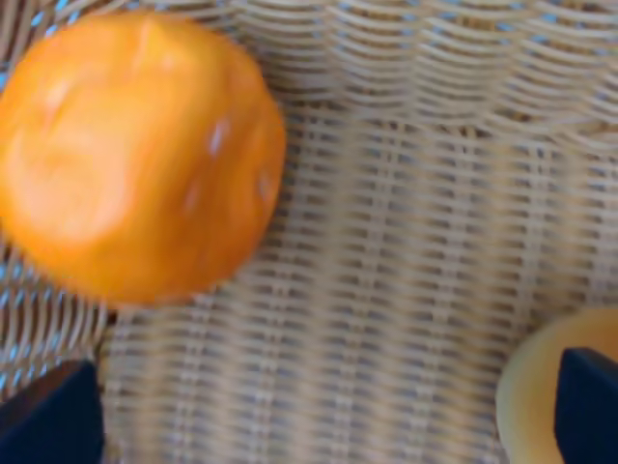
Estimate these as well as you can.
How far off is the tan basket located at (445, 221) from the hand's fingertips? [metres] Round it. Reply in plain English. The gap from the gripper tips to the tan basket located at (445, 221) is around 0.09 metres.
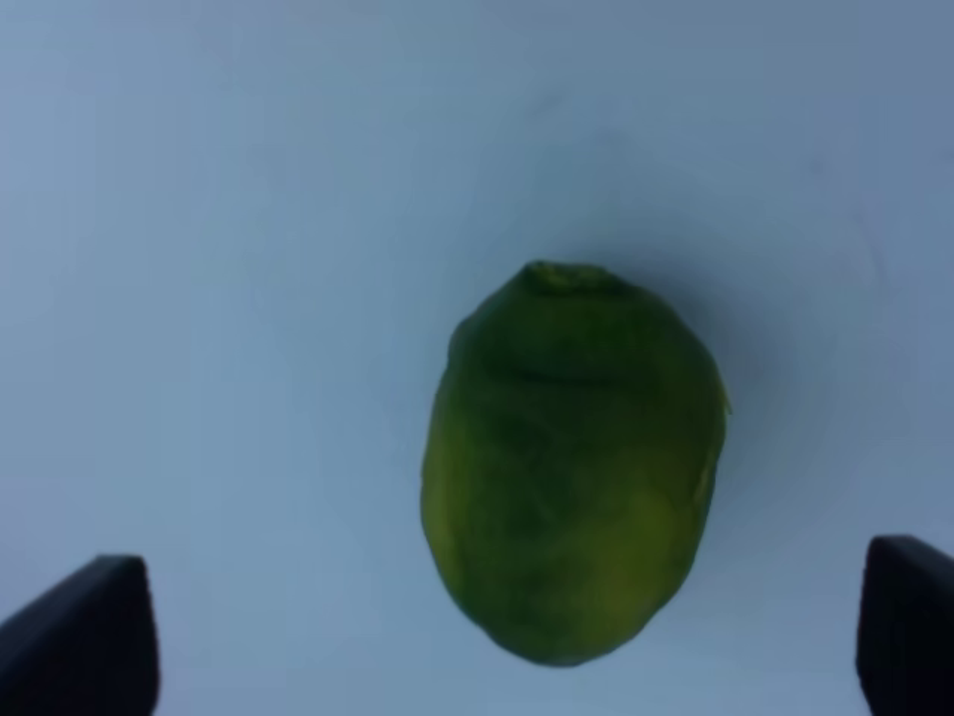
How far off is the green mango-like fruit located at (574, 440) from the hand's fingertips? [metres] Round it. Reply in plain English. The gap from the gripper tips to the green mango-like fruit located at (574, 440) is around 0.05 metres.
